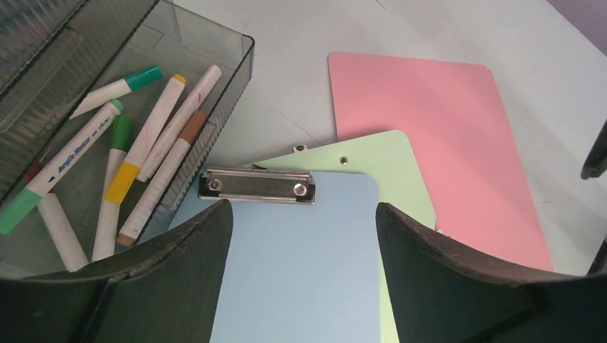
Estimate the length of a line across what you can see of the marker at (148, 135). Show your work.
True size ≈ 12.1 cm
Edges: (110, 201), (182, 77)
Apparent size = sqrt((182 - 110)^2 + (201 - 77)^2) = 143 px
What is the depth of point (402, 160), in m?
0.304
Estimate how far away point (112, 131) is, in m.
0.252
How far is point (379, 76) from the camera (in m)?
0.344
